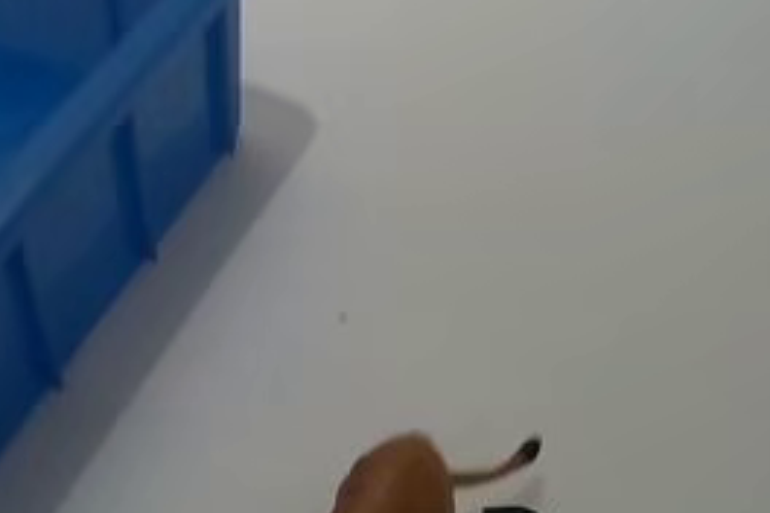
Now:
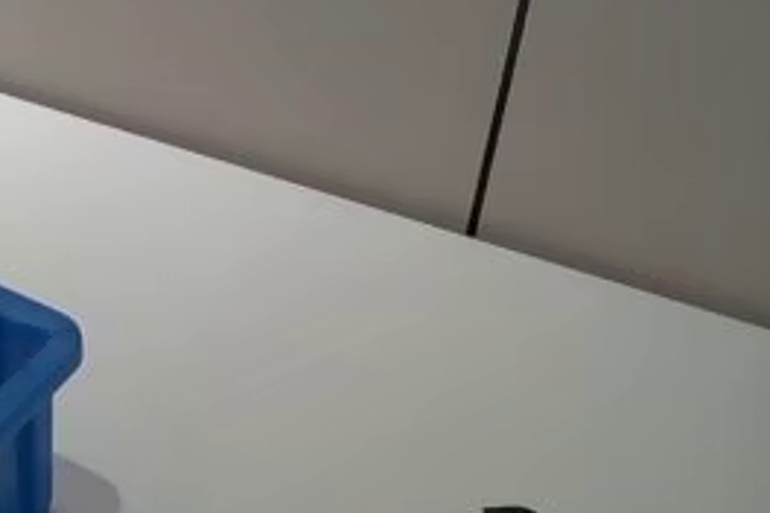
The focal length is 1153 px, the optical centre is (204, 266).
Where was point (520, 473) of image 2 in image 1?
[761, 74]
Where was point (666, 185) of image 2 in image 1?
out of view
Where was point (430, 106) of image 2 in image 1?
out of view
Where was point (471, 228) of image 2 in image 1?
out of view
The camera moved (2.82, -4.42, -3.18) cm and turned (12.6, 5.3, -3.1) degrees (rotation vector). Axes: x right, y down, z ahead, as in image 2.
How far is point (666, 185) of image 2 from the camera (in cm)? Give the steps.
Same point in image 1: out of view, so can't triangulate
Depth by eye ≈ 48.2 cm
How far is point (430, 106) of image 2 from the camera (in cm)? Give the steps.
Same point in image 1: out of view, so can't triangulate
Depth by eye ≈ 51.4 cm
